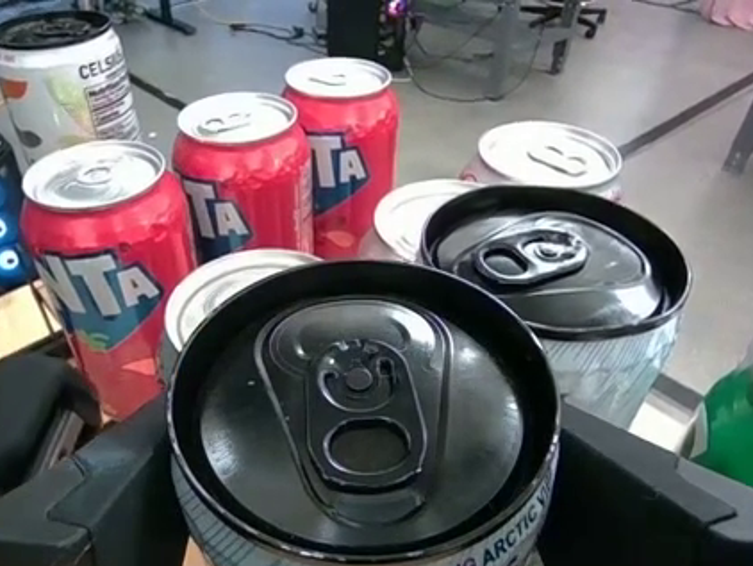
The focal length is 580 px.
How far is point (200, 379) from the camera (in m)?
0.088
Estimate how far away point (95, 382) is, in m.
0.263
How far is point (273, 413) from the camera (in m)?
0.082
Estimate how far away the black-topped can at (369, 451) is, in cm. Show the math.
Real span ~ 5.0 cm
Opposite edges: (173, 451), (555, 451)
Span in the image = 555 - 173 = 382 px
Distance = focal length * real span / span in the image = 580 * 5.0 / 382 = 7.6 cm
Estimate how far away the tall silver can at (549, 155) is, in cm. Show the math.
Real span ~ 5.4 cm
Opposite edges: (478, 147), (622, 165)
Span in the image = sqrt((622 - 478)**2 + (165 - 147)**2) = 145 px
Distance = focal length * real span / span in the image = 580 * 5.4 / 145 = 21.6 cm
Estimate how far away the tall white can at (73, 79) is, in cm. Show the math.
Real span ~ 5.3 cm
Opposite edges: (4, 94), (125, 68)
Span in the image = sqrt((125 - 4)**2 + (94 - 68)**2) = 124 px
Distance = focal length * real span / span in the image = 580 * 5.3 / 124 = 24.8 cm
